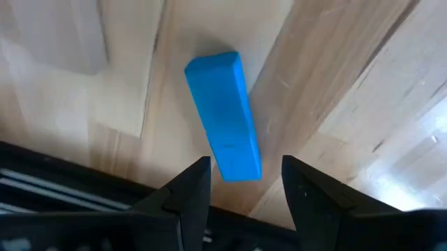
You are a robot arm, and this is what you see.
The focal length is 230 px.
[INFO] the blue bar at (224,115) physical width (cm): 2.6
